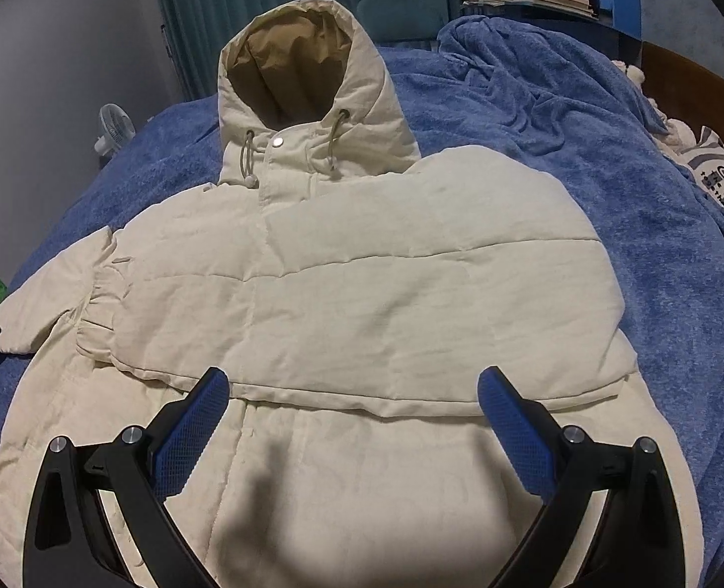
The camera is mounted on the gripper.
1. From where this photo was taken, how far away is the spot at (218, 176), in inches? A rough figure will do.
16 in.
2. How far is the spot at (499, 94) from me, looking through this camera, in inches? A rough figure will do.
19 in.
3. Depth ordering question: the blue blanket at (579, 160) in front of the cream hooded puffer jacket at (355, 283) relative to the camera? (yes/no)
No.
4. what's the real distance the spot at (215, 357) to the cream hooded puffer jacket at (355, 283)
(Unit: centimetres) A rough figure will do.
10 cm.
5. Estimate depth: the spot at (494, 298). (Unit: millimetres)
165 mm.
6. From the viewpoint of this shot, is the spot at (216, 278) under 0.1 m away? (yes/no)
No.
